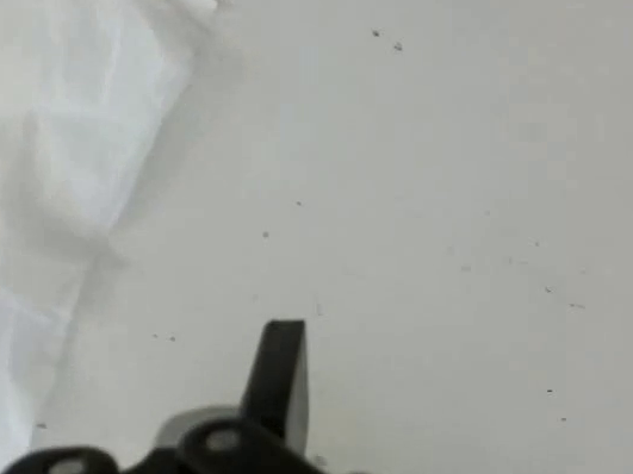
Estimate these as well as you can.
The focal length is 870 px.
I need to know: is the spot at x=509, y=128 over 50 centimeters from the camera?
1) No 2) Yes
1
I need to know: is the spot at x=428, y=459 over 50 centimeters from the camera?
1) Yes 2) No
2
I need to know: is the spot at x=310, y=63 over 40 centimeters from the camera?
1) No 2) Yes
1
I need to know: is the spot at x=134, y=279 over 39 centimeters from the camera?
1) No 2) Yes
1
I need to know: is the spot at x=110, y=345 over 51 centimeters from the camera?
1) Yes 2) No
2
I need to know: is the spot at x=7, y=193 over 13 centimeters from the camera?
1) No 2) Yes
2
